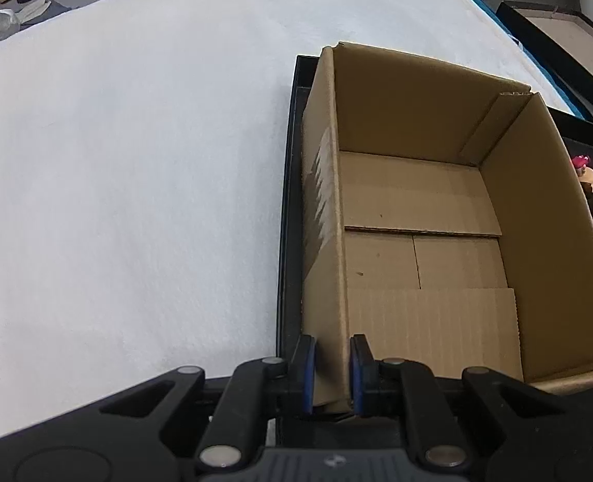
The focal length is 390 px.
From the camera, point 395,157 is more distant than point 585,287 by 11.1 centimeters.
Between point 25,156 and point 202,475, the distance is 32.7 centimeters.
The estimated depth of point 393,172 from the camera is 27.8 centimeters.
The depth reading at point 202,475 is 5.5 centimeters.
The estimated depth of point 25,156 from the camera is 26.9 centimeters.
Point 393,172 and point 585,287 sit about 15.9 centimeters from each other.
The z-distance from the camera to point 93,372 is 20.7 centimeters.
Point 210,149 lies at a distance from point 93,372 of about 18.0 centimeters.
